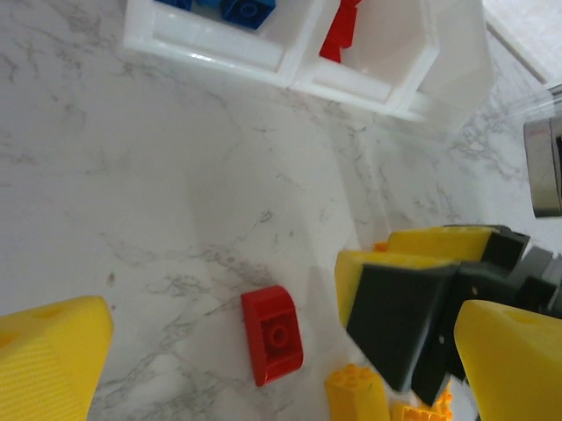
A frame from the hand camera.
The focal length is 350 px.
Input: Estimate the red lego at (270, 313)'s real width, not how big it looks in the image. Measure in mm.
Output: about 36 mm
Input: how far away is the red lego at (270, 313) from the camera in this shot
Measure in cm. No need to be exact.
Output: about 23 cm
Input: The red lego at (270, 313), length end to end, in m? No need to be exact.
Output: about 0.06 m
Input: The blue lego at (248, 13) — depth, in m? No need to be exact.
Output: about 0.27 m
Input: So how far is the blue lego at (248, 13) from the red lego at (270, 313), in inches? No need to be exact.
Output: about 9 in
